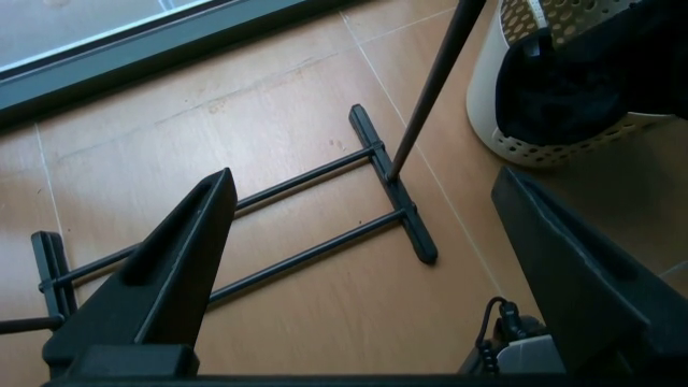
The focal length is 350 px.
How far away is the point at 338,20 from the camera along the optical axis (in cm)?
101.9

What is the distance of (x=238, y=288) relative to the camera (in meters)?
0.76

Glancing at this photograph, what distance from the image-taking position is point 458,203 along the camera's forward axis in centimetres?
84.6

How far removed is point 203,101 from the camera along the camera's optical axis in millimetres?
922

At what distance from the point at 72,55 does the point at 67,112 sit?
14.6cm

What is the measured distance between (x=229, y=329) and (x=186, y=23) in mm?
787

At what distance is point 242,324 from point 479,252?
21.64 inches

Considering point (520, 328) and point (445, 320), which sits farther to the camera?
point (445, 320)

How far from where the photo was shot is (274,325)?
29.54 inches

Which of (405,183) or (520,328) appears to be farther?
(405,183)

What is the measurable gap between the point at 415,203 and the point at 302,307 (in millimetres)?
354

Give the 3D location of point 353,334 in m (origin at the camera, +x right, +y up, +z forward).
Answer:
(0.028, -0.296, 0.746)

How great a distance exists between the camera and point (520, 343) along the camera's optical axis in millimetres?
494

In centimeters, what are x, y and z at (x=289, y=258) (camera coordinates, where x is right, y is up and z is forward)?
(-11.1, -14.1, 78.4)

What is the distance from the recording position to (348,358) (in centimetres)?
73.1

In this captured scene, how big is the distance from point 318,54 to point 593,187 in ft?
2.55

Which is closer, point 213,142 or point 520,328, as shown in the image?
point 520,328

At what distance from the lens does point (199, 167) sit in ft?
2.82

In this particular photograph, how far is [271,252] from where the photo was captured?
80.0cm

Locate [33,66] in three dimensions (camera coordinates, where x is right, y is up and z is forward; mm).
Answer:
(-770, 326, 884)

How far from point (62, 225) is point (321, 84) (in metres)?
0.70
